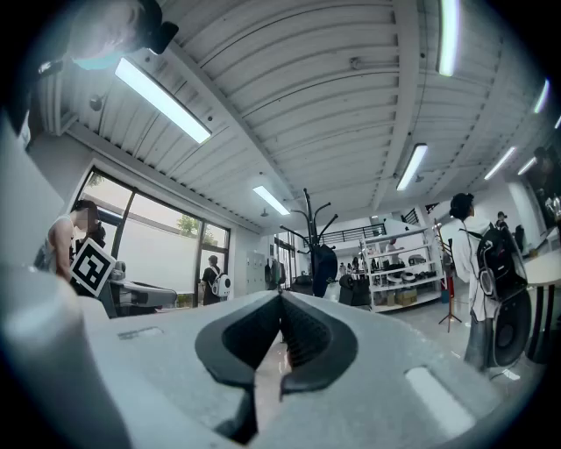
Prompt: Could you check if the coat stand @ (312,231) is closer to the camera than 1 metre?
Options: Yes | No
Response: Yes

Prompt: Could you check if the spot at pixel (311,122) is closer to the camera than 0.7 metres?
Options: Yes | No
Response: No

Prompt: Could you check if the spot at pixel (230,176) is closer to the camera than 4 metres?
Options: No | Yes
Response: Yes

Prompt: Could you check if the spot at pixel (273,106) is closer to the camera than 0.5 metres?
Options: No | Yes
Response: No

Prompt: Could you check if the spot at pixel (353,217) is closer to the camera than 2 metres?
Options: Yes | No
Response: No

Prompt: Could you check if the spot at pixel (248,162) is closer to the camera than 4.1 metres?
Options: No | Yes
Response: Yes

